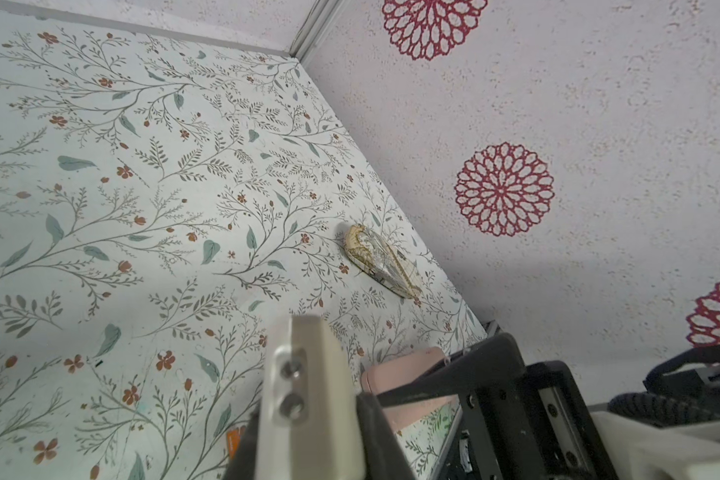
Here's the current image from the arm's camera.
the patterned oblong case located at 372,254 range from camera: 52 cm.
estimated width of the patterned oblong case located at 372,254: 6 cm.
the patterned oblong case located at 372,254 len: 16 cm.
